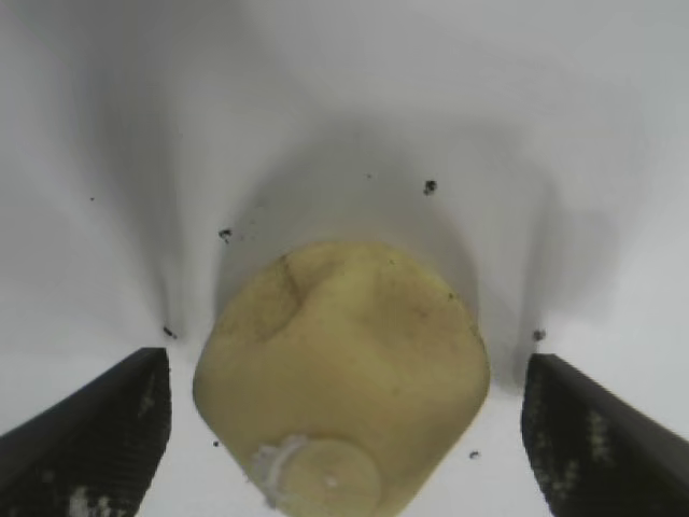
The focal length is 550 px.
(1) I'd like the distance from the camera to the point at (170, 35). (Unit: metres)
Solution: 0.112 metres
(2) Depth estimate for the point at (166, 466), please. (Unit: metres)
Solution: 0.139 metres
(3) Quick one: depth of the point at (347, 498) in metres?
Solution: 0.087 metres
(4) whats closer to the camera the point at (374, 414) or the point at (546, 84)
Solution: The point at (374, 414)
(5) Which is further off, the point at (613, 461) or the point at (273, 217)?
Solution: The point at (273, 217)
